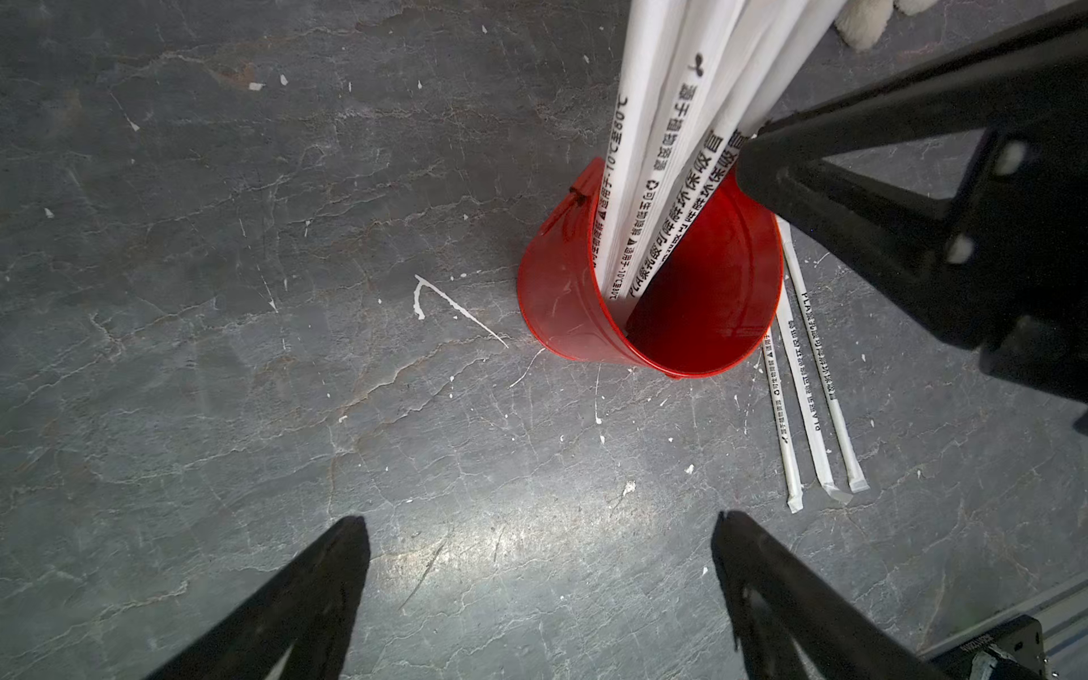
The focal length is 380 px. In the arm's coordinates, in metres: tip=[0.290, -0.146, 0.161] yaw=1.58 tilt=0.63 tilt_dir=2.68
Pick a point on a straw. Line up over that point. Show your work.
Straw: at (855, 475)
Going straight down, the gripper lands at: (467, 433)
Offset right in the picture ≈ 0.341 m
Offset up in the picture ≈ -0.054 m
Picture right, in the arm's axes = (cos(yaw), sin(yaw)) = (cos(1.58), sin(1.58)) = (-0.009, 1.000)
Picture up, in the arm's axes = (-sin(yaw), cos(yaw)) = (-1.000, -0.009)
Move = offset right × picture right + offset up × picture up = 0.341 × (-0.009, 1.000) + (-0.054) × (-1.000, -0.009) = (0.051, 0.341) m
Goal = tip + move = (0.290, -0.146) + (0.051, 0.341) = (0.341, 0.195) m
Distance to move = √(0.051² + 0.341²) = 0.345 m
Lined up before the move (within 0.02 m)? 0.345 ≥ 0.02, so no
